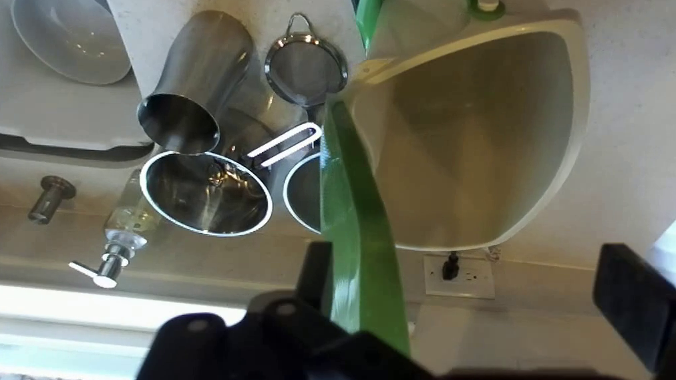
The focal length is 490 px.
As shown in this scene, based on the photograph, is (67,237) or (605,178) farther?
(67,237)

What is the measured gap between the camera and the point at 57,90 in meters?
0.86

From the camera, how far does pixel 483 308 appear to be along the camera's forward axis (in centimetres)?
80.5

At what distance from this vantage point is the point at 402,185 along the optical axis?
0.56 meters

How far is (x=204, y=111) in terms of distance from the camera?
21.06 inches

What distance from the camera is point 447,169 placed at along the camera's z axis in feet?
1.91

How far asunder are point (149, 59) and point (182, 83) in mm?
185

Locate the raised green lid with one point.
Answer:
[367, 264]

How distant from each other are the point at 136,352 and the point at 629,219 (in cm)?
83.0

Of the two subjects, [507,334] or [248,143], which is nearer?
[248,143]

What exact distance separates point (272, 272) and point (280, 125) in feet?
0.88

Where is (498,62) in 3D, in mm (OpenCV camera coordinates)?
(187, -148, 564)

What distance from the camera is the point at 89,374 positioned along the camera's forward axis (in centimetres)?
81.0

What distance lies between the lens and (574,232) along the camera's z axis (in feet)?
2.60

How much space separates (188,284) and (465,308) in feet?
1.49

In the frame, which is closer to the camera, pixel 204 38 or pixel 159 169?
pixel 204 38

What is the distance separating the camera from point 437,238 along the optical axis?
52.6 centimetres

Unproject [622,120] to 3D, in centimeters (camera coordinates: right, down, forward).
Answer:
(37.2, -9.1, 62.1)
